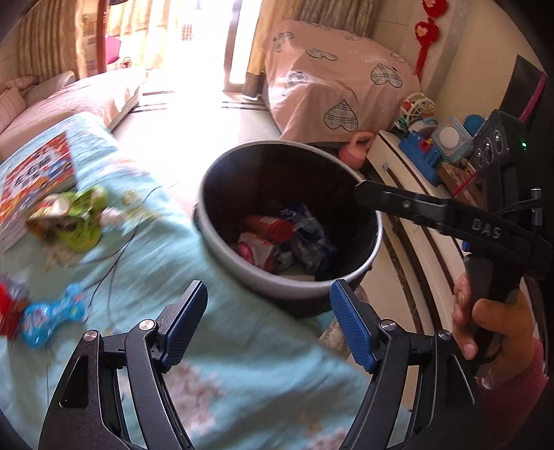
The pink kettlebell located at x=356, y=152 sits 45.2 inches from the camera.
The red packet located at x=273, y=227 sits 10.6 inches from the camera.
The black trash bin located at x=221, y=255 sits 6.7 inches from the camera.
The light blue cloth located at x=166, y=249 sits 6.8 inches from the camera.
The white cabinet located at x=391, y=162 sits 37.4 inches from the camera.
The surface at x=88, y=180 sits 8.2 inches from the camera.
